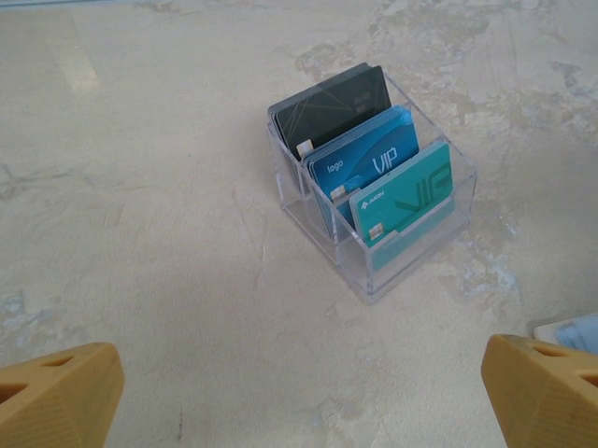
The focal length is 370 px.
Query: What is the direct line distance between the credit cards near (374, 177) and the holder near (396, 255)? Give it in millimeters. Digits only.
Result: 53
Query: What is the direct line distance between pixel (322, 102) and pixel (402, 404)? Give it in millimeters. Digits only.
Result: 187
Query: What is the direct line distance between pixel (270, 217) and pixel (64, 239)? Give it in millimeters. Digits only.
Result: 143
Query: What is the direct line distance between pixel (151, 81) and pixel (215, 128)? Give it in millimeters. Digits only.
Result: 89
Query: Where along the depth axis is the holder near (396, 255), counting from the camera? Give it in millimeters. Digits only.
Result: 240
